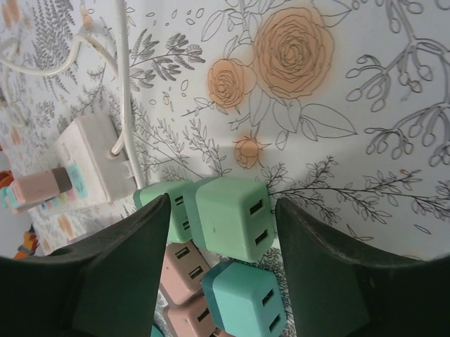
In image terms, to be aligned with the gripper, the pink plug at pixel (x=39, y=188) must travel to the right.
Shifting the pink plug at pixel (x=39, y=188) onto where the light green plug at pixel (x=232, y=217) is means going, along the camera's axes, 7.4 inches right, 0.2 inches down and 5.1 inches back.
